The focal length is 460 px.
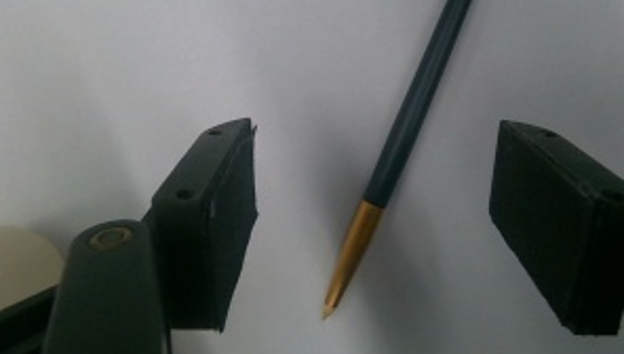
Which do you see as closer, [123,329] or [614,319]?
[123,329]

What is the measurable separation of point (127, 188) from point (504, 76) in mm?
127

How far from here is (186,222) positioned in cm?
7.2

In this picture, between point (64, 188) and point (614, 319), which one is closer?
point (614, 319)

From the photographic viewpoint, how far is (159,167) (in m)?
0.155

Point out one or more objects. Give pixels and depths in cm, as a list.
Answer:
- gold-tipped dark pencil (422,93): 13.6 cm

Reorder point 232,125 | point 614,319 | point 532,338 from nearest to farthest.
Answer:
point 614,319
point 232,125
point 532,338

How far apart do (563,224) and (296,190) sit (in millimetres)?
87

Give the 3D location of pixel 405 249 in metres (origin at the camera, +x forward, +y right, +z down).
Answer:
(0.146, 0.030, 0.023)

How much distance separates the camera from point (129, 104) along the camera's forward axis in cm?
15.3

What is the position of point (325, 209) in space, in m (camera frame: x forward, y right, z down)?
(0.148, 0.005, 0.010)

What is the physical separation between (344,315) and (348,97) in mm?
71

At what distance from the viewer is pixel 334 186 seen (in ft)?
0.481

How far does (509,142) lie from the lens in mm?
96

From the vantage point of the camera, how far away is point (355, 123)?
0.468ft

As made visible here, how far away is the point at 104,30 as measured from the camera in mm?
151

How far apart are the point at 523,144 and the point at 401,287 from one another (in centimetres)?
7.3

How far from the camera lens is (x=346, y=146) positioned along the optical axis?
0.144 meters
